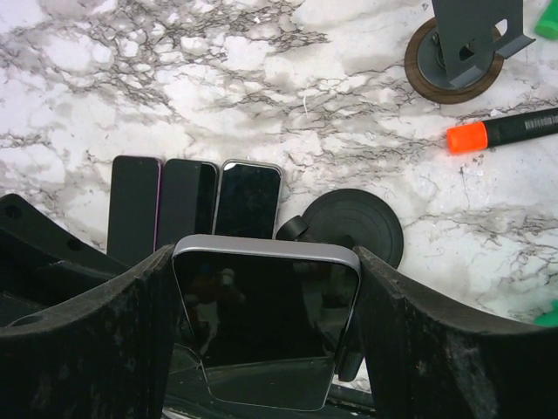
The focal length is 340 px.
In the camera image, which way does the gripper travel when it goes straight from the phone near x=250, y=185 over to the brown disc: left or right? Right
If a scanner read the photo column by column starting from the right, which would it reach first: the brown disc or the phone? The brown disc
